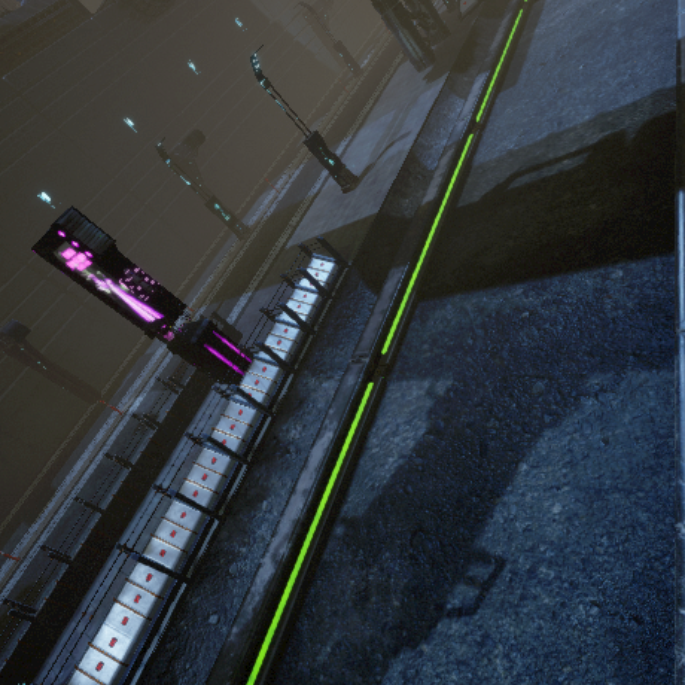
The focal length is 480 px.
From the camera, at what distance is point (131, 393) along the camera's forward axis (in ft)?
64.2

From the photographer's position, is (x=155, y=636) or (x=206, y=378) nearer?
(x=155, y=636)

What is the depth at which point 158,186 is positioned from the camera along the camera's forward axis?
25.2 metres

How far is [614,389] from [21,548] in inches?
734

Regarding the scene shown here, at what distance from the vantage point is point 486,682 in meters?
6.55

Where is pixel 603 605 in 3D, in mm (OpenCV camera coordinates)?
(3178, 3139, 6140)

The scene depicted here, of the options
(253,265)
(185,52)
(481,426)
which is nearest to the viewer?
(481,426)

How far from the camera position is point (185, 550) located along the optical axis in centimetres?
1020

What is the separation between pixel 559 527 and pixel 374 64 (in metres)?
30.4

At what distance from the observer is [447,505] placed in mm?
8360

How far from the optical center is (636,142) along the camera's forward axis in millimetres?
10426

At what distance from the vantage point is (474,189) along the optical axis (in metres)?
13.9

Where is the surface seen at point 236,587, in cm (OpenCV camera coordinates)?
(-208, 473, 1003)

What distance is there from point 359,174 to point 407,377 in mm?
10206

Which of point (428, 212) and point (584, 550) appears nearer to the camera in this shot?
point (584, 550)

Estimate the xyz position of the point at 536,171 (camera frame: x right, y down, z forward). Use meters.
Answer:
(5.24, -4.63, 12.30)

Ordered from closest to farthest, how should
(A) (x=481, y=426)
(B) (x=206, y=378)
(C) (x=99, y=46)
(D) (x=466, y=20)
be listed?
(A) (x=481, y=426)
(B) (x=206, y=378)
(D) (x=466, y=20)
(C) (x=99, y=46)

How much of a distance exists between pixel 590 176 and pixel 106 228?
2140 cm

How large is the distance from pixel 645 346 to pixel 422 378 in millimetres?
4350

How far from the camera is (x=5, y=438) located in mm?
20261

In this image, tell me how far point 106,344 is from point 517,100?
20.6 meters

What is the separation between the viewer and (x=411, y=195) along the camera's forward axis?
50.2 ft

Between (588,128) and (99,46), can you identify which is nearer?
(588,128)
